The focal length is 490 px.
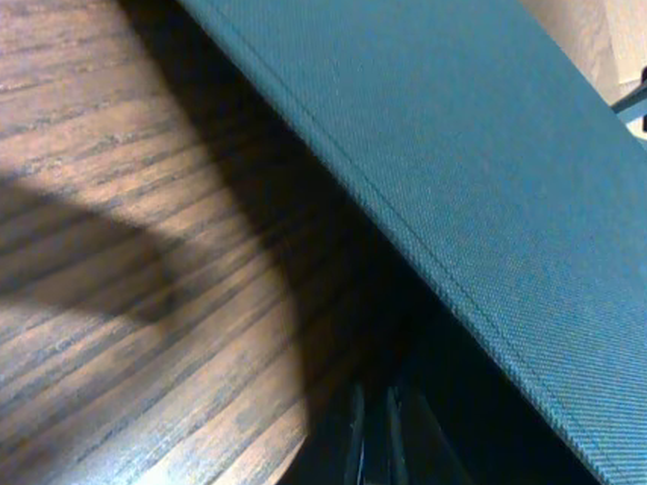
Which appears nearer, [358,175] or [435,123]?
[358,175]

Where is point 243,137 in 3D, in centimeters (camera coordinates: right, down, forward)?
(-2.1, -2.8, 13.5)

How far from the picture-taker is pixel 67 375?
0.317 ft

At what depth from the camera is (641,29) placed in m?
0.74

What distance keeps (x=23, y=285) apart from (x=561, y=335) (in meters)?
0.10

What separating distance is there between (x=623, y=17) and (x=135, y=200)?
89.8cm

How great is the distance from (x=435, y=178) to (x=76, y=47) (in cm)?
7.7

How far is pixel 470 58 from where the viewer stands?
0.14 meters

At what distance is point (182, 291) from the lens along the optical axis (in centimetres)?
11.7

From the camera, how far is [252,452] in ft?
0.41

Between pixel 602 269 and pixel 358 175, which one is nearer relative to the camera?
pixel 358 175

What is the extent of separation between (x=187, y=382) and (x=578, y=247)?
10.0 centimetres

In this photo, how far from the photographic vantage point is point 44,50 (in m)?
0.10

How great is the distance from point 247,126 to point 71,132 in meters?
0.05

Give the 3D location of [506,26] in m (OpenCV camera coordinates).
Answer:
(0.072, -0.085, 0.184)

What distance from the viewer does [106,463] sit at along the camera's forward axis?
0.10 metres

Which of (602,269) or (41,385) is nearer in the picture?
(41,385)

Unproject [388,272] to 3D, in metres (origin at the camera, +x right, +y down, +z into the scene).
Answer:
(0.024, 0.011, 0.181)

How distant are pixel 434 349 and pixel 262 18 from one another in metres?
0.15

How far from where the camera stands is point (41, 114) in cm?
9.8

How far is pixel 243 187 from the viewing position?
13.3 centimetres
